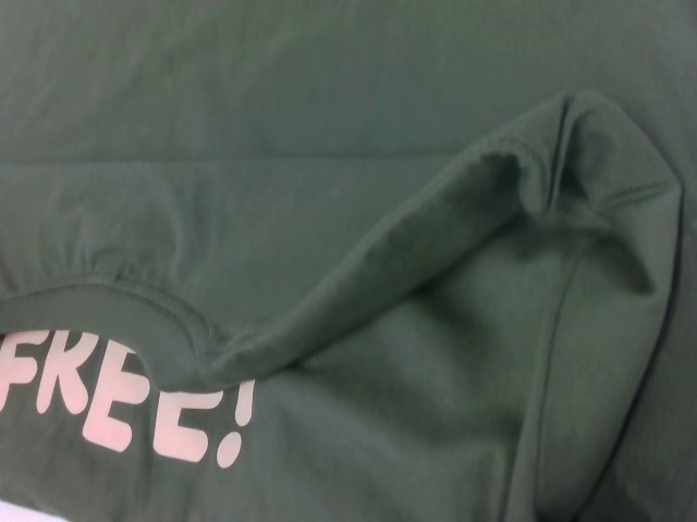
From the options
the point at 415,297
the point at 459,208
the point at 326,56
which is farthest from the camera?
the point at 326,56

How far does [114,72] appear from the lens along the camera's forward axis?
372mm

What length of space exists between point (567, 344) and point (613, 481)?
0.133ft

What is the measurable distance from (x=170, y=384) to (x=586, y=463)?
0.151 m

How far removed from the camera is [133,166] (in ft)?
1.109

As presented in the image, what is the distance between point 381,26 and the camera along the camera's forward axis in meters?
0.283

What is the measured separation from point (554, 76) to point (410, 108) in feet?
0.185

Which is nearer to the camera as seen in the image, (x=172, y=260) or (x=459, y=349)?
(x=459, y=349)

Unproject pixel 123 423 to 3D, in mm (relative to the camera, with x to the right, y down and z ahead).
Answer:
(-101, 70, 290)

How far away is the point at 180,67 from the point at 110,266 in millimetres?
109

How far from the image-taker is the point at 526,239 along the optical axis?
21.9 centimetres

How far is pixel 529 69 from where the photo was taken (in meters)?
0.241

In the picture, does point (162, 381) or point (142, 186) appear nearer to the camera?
point (162, 381)

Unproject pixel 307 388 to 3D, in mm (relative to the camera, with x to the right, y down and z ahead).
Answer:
(-17, 45, 236)

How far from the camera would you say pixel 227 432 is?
0.259 m

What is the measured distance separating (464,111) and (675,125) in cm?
7.3

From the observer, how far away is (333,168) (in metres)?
0.272

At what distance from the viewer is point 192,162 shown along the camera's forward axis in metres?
0.317

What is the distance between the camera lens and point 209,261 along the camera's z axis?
29.1cm

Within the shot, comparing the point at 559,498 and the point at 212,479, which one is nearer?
the point at 559,498

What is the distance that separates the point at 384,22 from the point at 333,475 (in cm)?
18.6

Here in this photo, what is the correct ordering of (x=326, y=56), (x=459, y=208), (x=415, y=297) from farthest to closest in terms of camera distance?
(x=326, y=56)
(x=415, y=297)
(x=459, y=208)

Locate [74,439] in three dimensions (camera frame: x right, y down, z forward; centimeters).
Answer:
(-12.7, 8.0, 30.1)
